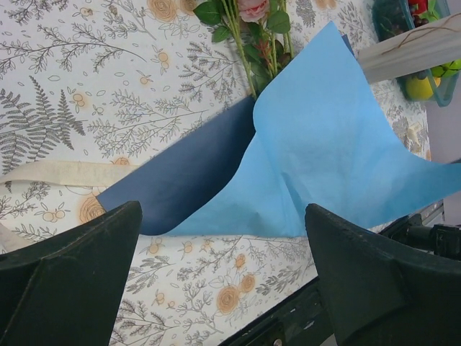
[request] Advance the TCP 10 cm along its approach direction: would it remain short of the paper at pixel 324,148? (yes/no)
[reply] Yes.
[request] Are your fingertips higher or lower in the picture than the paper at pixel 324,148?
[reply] Lower.
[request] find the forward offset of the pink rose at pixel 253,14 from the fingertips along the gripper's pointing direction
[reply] 34.7 cm.
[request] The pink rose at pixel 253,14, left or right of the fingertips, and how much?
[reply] Right: 4.0 cm.
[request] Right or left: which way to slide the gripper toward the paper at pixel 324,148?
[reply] Right.
